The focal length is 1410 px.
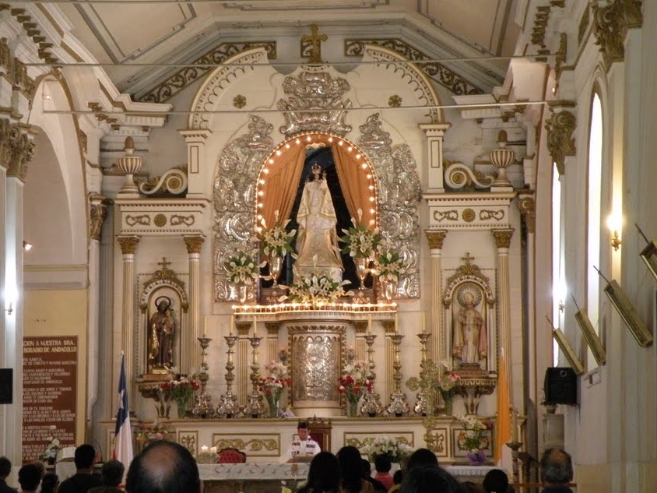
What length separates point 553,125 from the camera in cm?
1711

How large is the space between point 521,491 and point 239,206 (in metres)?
6.33

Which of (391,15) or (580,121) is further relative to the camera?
(391,15)

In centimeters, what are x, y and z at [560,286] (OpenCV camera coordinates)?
(299, 51, 1832)

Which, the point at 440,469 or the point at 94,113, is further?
the point at 94,113

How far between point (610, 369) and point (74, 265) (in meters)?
10.6

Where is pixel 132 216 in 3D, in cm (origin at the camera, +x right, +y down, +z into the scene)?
(-308, -48, 2223)

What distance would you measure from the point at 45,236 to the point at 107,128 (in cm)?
225

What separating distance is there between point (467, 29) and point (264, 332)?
223 inches

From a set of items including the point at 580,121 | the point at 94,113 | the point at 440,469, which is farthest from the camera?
the point at 94,113

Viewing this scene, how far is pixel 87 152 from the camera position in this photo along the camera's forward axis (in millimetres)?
21875

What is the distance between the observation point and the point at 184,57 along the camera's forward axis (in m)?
23.1

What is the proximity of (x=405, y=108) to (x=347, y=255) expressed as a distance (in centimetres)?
281

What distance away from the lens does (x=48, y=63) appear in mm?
18493

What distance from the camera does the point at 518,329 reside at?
870 inches

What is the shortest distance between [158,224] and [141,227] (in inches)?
10.7

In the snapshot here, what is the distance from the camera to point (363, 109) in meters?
21.7

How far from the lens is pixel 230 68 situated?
74.4 feet

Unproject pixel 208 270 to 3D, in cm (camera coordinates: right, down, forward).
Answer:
(-192, 39, 2256)

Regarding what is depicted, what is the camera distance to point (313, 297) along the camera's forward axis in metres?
21.7

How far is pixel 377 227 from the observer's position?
22.5 m

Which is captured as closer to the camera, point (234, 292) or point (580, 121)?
point (580, 121)

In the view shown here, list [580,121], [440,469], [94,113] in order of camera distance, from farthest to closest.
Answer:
[94,113] → [580,121] → [440,469]
